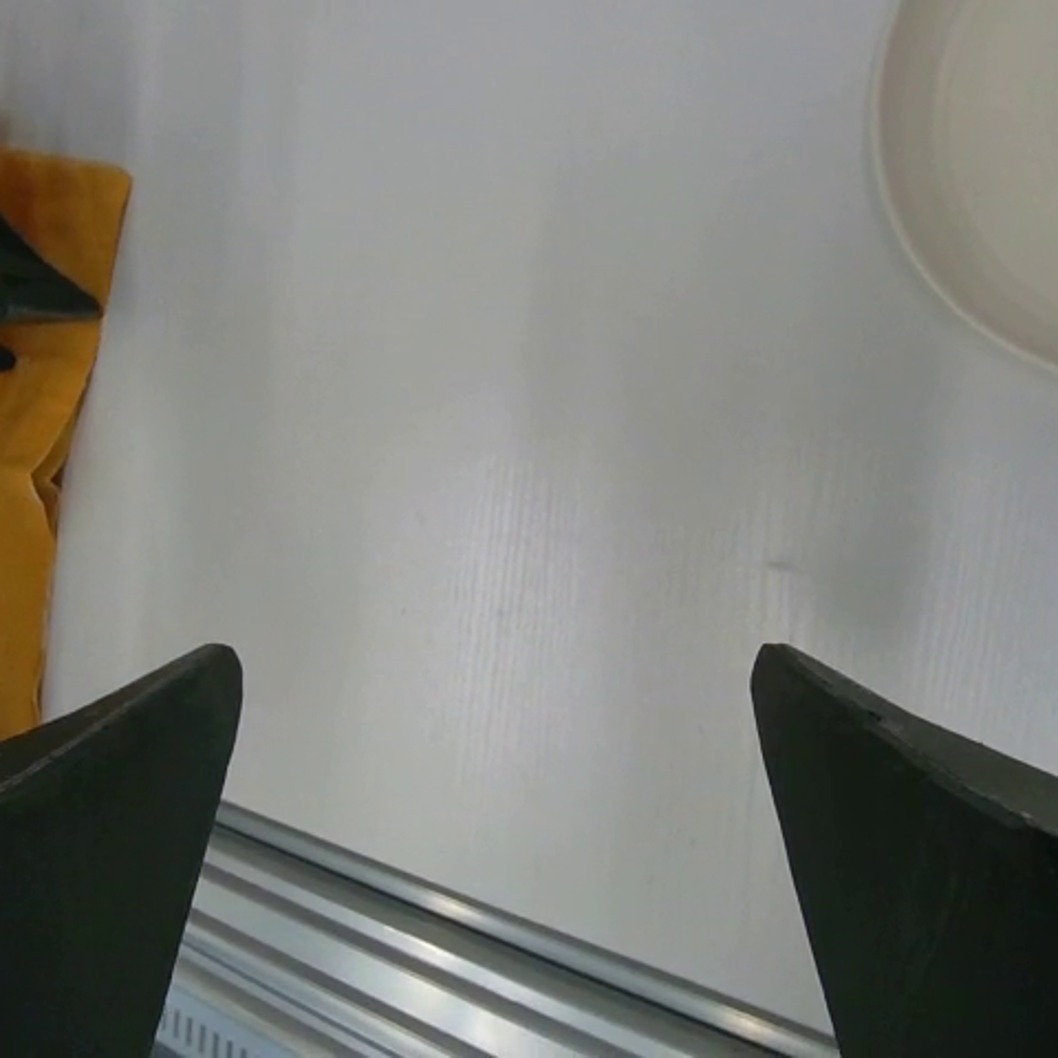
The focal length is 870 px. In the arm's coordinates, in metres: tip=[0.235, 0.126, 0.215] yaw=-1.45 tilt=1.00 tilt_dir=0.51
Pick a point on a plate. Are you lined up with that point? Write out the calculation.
Plate: pixel (1048, 131)
Spot straight below the gripper: (772, 600)
Offset right in the picture: about 0.090 m
Offset up in the picture: about 0.155 m
Picture right, in the arm's axes = (cos(yaw), sin(yaw)) = (cos(-1.45), sin(-1.45)) = (0.121, -0.993)
Picture up, in the arm's axes = (-sin(yaw), cos(yaw)) = (0.993, 0.121)
Move = offset right * picture right + offset up * picture up = 0.090 * (0.121, -0.993) + 0.155 * (0.993, 0.121) = (0.165, -0.071) m
New position = tip + move = (0.235, 0.126) + (0.165, -0.071) = (0.400, 0.055) m
Length of the move = sqrt(0.165^2 + (-0.071)^2) = 0.180 m
Lined up (within 0.02 m)? 0.180 >= 0.02, so no
